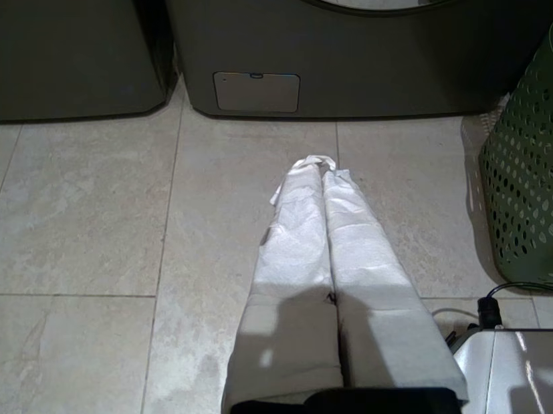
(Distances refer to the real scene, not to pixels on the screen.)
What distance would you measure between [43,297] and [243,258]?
35.6 centimetres

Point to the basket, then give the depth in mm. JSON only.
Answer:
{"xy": [528, 175], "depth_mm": 669}

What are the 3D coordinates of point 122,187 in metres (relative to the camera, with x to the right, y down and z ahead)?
(-0.304, -0.040, 0.858)

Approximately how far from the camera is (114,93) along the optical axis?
838 mm

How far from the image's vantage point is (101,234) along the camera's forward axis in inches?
32.08

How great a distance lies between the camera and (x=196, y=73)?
2.663 feet

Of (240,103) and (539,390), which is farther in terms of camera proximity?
(240,103)

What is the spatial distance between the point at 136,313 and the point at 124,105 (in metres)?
0.416

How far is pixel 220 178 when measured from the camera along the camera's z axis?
87.5 centimetres

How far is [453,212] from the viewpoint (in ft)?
2.770

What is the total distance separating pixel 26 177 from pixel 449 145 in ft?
2.846

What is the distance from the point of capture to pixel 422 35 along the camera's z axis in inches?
28.37

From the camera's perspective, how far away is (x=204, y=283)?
2.557ft

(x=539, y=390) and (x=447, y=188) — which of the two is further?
(x=447, y=188)

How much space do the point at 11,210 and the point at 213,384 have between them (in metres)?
0.508

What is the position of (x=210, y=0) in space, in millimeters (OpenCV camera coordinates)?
(-100, -318, 656)

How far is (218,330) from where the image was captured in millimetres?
745
